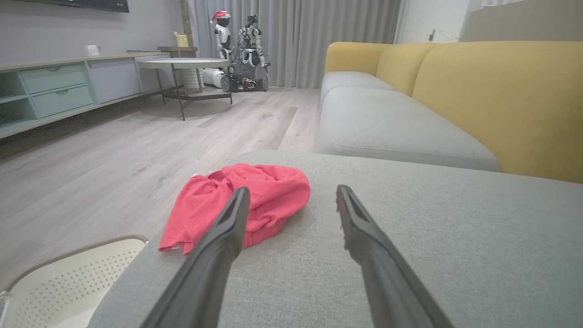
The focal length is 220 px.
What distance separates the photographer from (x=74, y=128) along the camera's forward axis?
5.675ft

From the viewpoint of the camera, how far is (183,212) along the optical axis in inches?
11.96

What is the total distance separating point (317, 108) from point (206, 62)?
121.5 centimetres

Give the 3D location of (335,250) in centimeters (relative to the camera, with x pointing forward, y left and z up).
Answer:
(28.8, -5.6, -9.9)

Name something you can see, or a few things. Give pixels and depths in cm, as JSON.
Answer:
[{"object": "round table", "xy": [182, 66], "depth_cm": 181.3}, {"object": "red garment", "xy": [271, 195], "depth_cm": 29.9}]

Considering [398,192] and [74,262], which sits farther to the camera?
[74,262]

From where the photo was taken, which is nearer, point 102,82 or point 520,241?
point 520,241

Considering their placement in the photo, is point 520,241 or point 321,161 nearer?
point 520,241

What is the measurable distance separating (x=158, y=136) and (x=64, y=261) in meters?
1.286

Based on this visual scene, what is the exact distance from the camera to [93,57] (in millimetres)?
1616

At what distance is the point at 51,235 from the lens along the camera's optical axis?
0.766 meters

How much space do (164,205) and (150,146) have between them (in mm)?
735

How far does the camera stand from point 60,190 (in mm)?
1003

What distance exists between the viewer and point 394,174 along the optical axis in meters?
0.461

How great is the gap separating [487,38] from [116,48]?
10.368 ft

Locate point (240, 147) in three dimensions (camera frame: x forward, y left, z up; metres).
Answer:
(1.500, 0.350, 0.180)

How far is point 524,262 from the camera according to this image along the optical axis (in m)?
0.269

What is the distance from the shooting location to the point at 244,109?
236.1 cm
